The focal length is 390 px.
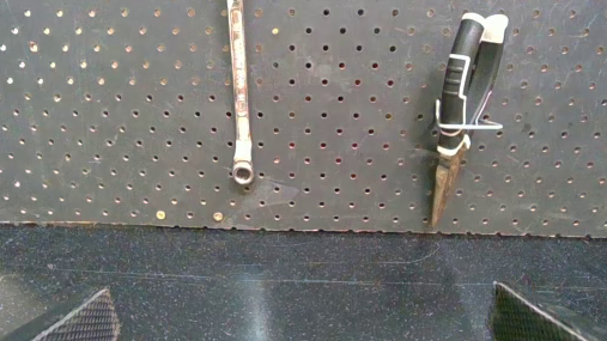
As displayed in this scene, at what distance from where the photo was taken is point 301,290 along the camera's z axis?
0.29 m

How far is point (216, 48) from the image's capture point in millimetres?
303

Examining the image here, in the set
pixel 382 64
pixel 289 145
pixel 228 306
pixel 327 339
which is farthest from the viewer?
pixel 289 145

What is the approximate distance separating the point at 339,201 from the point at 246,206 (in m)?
0.08

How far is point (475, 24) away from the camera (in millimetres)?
272

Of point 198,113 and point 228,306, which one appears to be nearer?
point 228,306

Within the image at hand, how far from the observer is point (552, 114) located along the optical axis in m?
0.32

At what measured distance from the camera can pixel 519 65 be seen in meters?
0.30

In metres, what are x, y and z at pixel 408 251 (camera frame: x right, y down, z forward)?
(0.090, 0.069, 0.334)

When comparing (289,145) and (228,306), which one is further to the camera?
(289,145)

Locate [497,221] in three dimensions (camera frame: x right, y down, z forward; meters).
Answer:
(0.172, 0.046, 0.348)

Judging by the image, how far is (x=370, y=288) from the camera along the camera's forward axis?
29.8 centimetres

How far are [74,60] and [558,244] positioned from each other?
0.44 metres

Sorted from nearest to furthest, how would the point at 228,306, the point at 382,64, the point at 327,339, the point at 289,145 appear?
the point at 327,339 → the point at 228,306 → the point at 382,64 → the point at 289,145

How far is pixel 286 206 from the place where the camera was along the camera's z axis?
1.141ft

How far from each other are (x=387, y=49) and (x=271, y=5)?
0.10 m

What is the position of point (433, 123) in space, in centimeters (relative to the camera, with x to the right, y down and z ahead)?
(10.7, -3.8, 32.0)

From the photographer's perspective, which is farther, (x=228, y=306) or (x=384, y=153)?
(x=384, y=153)

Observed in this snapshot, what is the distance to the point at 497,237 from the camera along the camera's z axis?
0.35 meters

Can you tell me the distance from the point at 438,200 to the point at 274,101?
16.3 cm

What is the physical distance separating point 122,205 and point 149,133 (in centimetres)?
7.5

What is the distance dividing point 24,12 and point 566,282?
47.5 centimetres

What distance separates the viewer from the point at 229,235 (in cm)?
35.1
